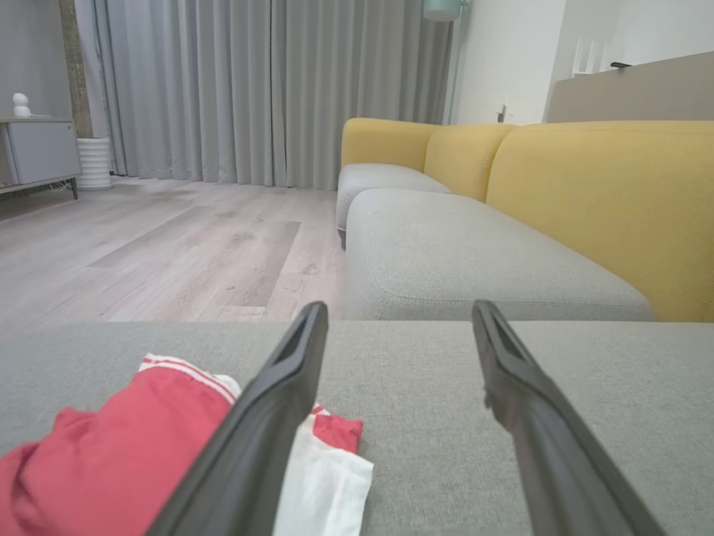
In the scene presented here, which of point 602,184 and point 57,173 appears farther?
point 57,173

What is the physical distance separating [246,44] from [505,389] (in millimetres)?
3786

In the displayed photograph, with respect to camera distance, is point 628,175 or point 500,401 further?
point 628,175

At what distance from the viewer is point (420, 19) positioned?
3198 mm

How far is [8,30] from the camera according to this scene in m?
2.333

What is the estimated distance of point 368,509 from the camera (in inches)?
7.68

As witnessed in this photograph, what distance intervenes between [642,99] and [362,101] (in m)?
2.628

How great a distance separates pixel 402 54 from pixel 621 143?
2.925 meters

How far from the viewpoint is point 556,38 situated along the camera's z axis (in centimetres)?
159.3

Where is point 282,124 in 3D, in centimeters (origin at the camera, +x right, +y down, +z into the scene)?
(-65.8, -128.5, 343.9)

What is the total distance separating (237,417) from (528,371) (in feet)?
0.191

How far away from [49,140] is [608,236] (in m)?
2.809

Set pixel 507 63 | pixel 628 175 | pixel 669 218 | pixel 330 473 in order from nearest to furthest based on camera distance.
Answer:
pixel 330 473 → pixel 669 218 → pixel 628 175 → pixel 507 63

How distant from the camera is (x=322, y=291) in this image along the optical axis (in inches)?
54.09

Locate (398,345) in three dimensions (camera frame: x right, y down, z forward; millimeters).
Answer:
(42, 77, 365)

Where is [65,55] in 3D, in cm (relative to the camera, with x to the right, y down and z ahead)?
(-193.8, -141.6, 262.5)

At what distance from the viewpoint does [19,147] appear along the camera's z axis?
2.034 metres

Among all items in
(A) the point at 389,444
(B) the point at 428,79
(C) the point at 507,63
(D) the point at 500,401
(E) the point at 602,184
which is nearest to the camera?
(D) the point at 500,401

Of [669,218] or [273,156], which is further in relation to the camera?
[273,156]

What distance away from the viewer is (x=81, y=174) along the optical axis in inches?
99.79

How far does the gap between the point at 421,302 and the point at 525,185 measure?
2.943ft

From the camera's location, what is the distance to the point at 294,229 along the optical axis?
2.181 meters

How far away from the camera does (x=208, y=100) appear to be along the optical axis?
3.343 metres
